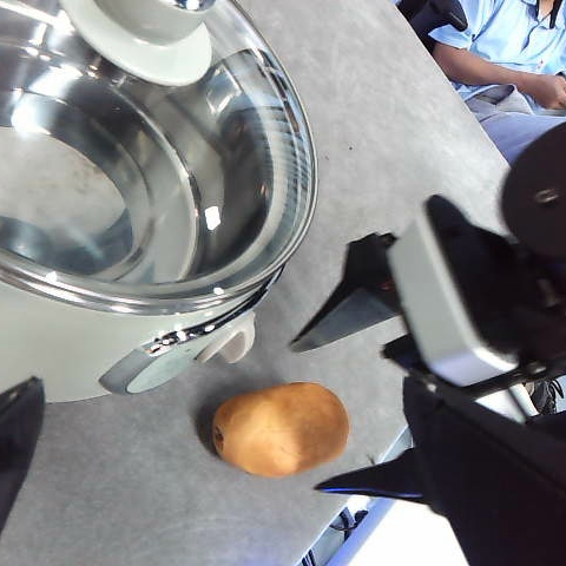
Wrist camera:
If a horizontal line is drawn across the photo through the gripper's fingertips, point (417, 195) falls above it.
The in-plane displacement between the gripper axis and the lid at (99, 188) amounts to 87mm to the left and 4mm up.
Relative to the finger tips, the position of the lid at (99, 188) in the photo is higher.
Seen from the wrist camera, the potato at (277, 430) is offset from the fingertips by 33mm to the right.
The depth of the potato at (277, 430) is 330mm.
